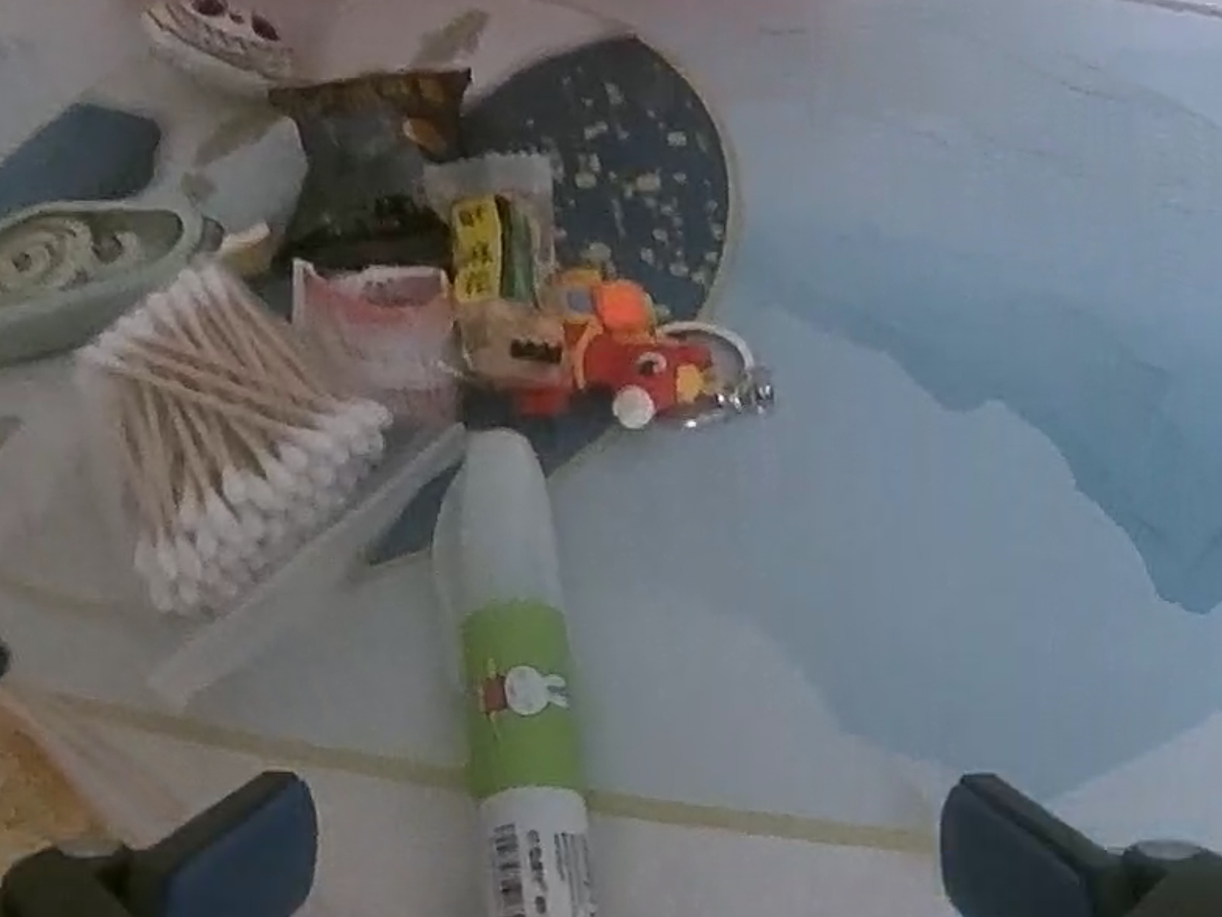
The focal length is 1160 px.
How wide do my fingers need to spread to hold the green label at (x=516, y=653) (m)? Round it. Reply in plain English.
A grasp on the green label at (x=516, y=653) requires a jaw opening of about 0.02 m.
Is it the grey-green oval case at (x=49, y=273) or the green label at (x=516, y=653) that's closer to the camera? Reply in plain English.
In the comparison between the grey-green oval case at (x=49, y=273) and the green label at (x=516, y=653), the closer to the camera is the green label.
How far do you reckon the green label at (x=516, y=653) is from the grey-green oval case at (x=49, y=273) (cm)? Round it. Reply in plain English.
As the crow flies, the green label at (x=516, y=653) to the grey-green oval case at (x=49, y=273) is 18 cm.
